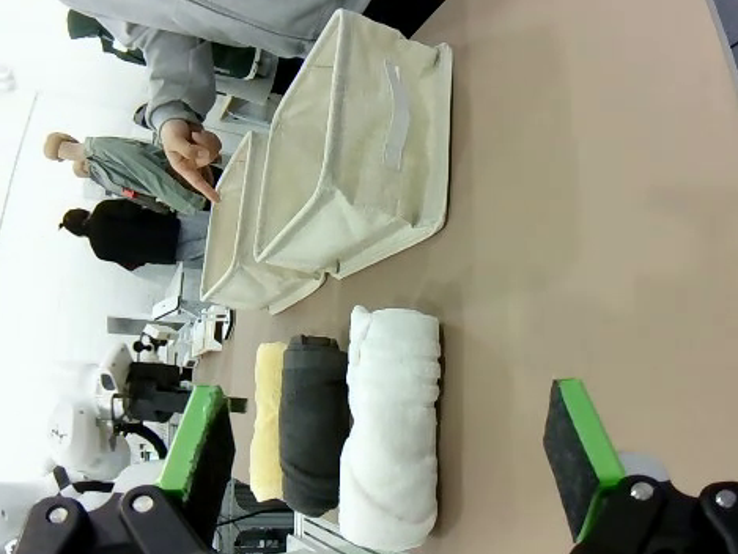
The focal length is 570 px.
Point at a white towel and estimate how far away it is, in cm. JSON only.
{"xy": [389, 454], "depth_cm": 45.2}
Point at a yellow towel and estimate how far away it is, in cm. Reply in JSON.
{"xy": [266, 474], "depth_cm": 73.9}
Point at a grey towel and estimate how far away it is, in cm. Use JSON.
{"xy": [315, 403], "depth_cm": 63.2}
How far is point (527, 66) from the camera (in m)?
0.478
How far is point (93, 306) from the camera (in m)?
4.465
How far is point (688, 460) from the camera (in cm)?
27.8
